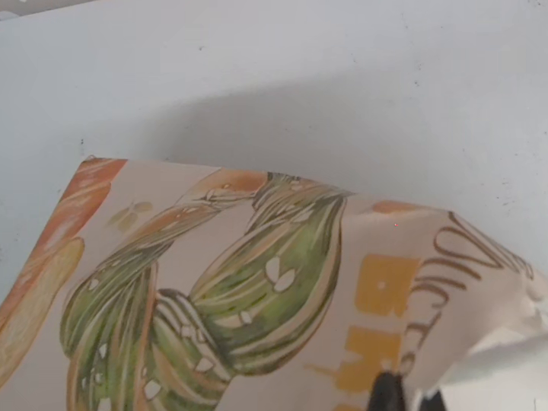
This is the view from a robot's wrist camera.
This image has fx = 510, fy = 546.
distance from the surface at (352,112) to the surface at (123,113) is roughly 0.18 metres
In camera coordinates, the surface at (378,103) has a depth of 0.40 metres.
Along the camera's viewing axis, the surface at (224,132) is 0.42 metres out.
